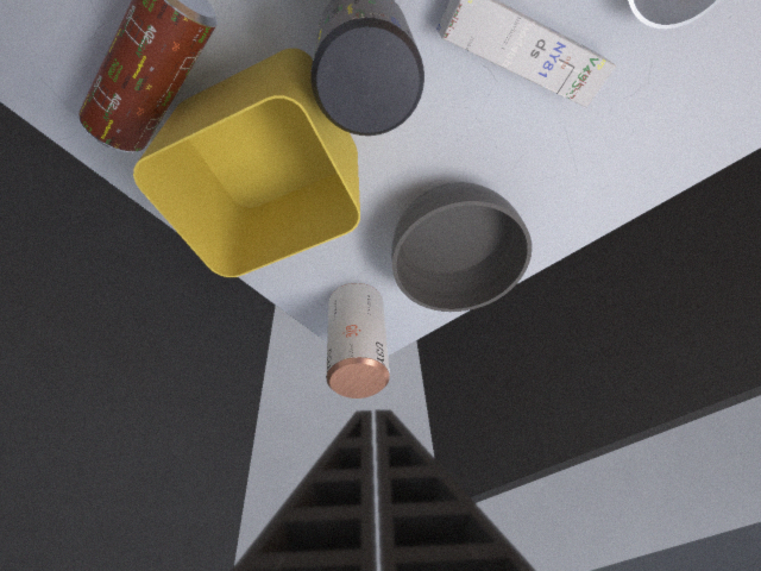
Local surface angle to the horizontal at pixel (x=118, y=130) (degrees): 13
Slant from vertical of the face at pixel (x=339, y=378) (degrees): 90
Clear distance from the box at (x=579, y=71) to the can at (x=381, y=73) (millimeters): 23
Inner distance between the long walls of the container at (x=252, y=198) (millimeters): 116
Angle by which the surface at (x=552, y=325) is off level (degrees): 90
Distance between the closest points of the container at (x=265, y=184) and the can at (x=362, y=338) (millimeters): 131
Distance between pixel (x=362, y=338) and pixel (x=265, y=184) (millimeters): 182
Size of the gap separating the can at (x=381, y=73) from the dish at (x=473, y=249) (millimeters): 105
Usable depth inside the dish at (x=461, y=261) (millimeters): 52
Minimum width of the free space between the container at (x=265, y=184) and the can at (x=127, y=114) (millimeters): 4
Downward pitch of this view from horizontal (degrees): 49
